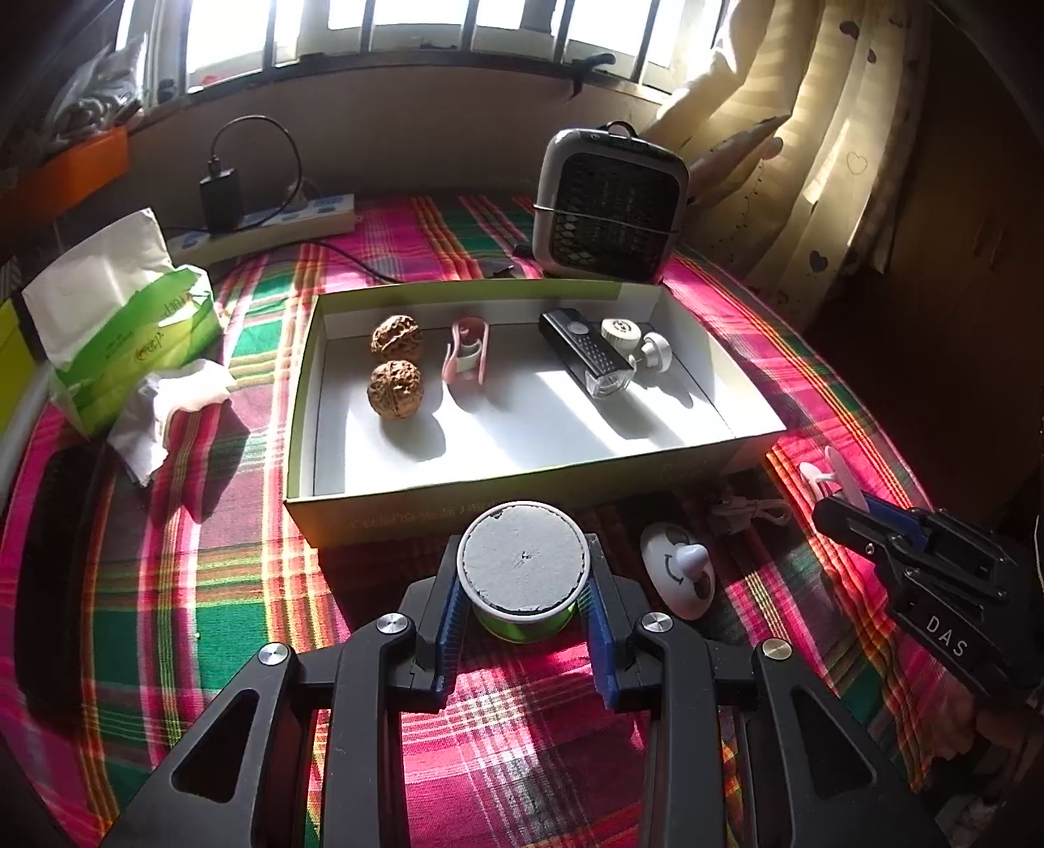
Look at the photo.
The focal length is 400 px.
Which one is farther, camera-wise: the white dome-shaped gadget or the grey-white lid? the white dome-shaped gadget
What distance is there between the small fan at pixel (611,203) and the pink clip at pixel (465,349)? roughly 170 millimeters
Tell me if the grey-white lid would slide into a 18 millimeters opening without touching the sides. no
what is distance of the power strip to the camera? roughly 308 millimeters
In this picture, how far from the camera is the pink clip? roughly 220 millimeters
